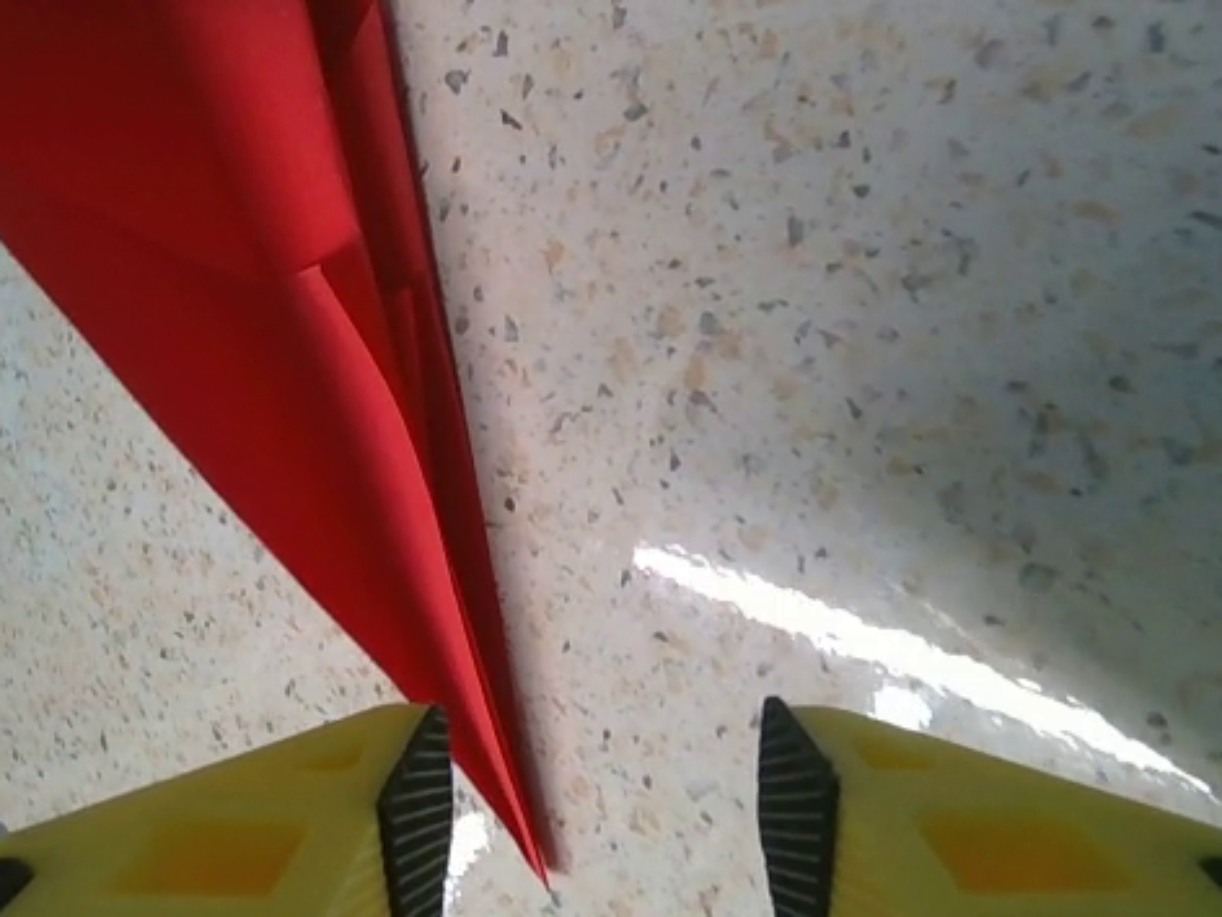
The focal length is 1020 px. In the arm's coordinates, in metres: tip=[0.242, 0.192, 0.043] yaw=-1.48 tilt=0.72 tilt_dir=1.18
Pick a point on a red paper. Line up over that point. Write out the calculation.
Red paper: pixel (154, 94)
Where the gripper would land: (797, 626)
Gap right in the picture: about -0.109 m
Gap up in the picture: about 0.070 m
Picture right, in the arm's axes = (cos(yaw), sin(yaw)) = (cos(-1.48), sin(-1.48)) = (0.091, -0.996)
Picture up, in the arm's axes = (-sin(yaw), cos(yaw)) = (0.996, 0.091)
Move = gap right * picture right + gap up * picture up = -0.109 * (0.091, -0.996) + 0.070 * (0.996, 0.091) = (0.060, 0.115) m
New position = tip + move = (0.242, 0.192) + (0.060, 0.115) = (0.302, 0.307) m
Length of the move = sqrt(0.060^2 + 0.115^2) = 0.130 m
Lined up before the move (within 0.02 m)? 0.130 >= 0.02, so no
